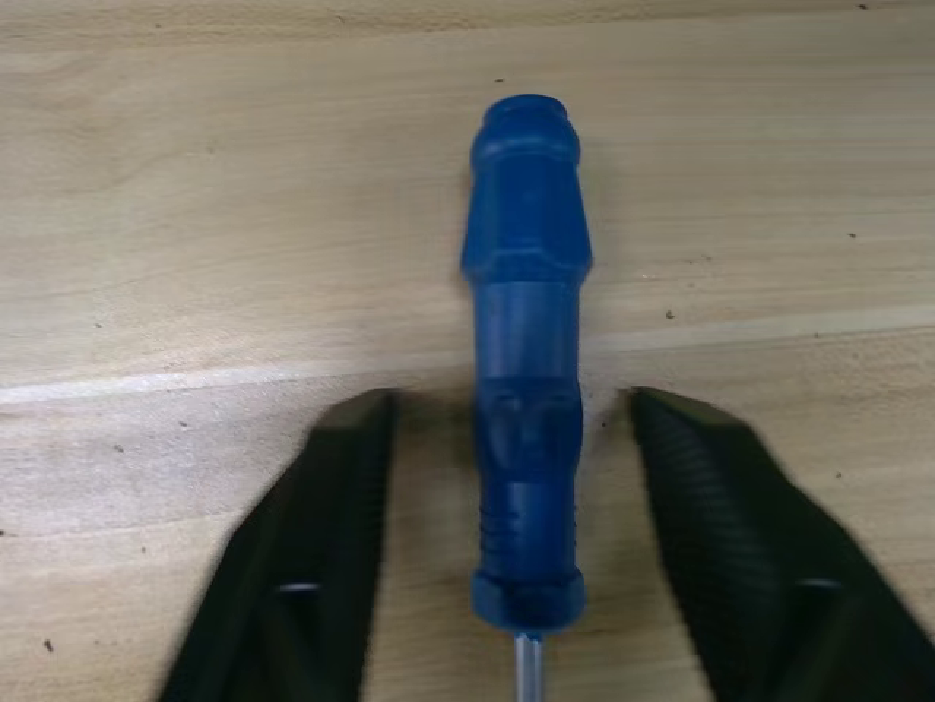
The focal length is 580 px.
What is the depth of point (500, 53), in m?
0.118
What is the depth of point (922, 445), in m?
0.109
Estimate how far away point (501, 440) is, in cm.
9.1
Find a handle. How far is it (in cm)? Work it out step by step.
Pixel: (526, 366)
Opposite edges: (526, 95), (526, 631)
Apparent size = 631 - 95 = 536 px
Physical size ≈ 8.8 cm
Distance = focal length · physical size / apparent size = 580 · 8.8 / 536 = 9.5 cm
